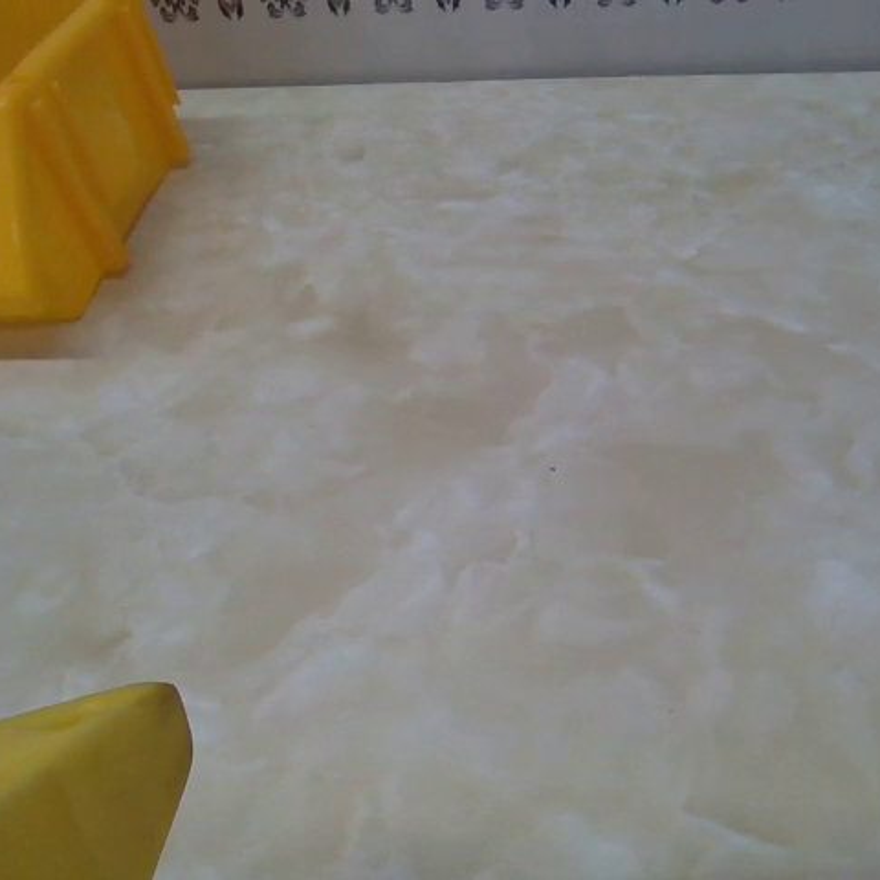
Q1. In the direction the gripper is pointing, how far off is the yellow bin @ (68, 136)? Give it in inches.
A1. About 8 in, forward only.

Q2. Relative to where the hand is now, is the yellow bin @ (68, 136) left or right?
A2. Left.

